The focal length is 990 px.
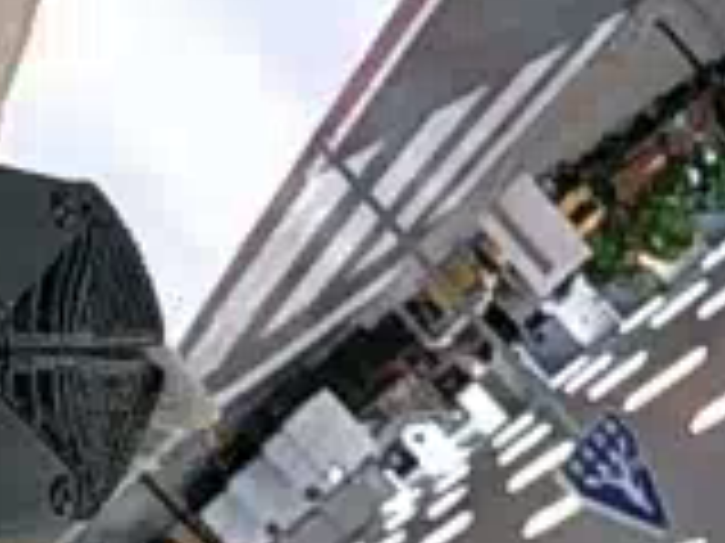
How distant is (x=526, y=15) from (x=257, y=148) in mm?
4323

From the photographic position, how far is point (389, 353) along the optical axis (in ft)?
34.661

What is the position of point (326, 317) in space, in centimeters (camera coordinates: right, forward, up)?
(-26.1, 787.7, -36.9)

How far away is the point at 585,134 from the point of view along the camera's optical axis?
34.741 ft

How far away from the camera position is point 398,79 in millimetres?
4109

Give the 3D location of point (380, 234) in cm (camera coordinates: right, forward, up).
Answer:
(14.3, 668.5, 23.5)

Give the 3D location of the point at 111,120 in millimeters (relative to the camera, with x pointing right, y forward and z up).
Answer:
(-137, 582, 83)

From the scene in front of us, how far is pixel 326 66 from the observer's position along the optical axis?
692 mm

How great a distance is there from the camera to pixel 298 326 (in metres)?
7.332

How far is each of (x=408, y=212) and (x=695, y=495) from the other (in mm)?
2722

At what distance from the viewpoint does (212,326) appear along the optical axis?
17.384 ft

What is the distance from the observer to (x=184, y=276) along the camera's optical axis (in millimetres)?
878

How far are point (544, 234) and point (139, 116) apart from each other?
7611 mm

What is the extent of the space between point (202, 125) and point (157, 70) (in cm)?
9.4

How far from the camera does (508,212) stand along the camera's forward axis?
8.078 meters

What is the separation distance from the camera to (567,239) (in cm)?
802.0
